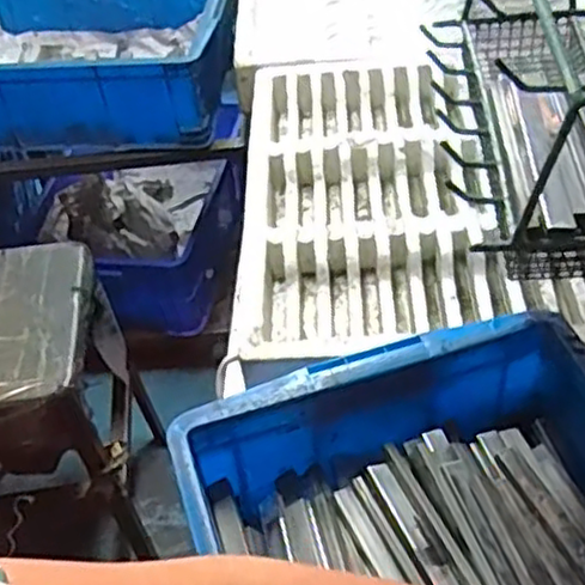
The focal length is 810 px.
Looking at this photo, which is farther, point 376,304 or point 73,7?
point 73,7

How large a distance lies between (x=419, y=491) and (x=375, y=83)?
645mm

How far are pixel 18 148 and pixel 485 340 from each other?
3.009 ft

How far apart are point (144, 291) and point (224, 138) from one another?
422mm

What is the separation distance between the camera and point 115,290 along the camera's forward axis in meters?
1.598

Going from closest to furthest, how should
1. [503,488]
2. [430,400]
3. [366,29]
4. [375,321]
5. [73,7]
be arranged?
[503,488] → [430,400] → [375,321] → [366,29] → [73,7]

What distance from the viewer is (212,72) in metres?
1.219

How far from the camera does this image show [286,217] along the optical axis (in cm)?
101.9

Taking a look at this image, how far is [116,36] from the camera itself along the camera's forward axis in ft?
4.846

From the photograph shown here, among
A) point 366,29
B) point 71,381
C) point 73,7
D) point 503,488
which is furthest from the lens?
point 73,7

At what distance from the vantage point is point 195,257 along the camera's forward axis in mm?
1556

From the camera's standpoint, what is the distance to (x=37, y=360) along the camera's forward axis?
3.328 feet

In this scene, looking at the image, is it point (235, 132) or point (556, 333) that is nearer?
point (556, 333)

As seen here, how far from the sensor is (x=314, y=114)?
114.1 cm

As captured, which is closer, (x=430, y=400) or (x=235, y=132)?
(x=430, y=400)

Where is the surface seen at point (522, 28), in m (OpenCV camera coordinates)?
(0.212, -0.244, 0.742)

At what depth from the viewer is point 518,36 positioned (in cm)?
74.5

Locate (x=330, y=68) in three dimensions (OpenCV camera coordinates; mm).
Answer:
(54, -314, 1133)

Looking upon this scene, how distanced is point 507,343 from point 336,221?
294mm

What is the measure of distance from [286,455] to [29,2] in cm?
109.5

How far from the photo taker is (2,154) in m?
1.335

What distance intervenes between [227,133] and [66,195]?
45.6 cm

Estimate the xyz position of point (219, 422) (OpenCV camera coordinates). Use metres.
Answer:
(-0.059, 0.105, 0.652)
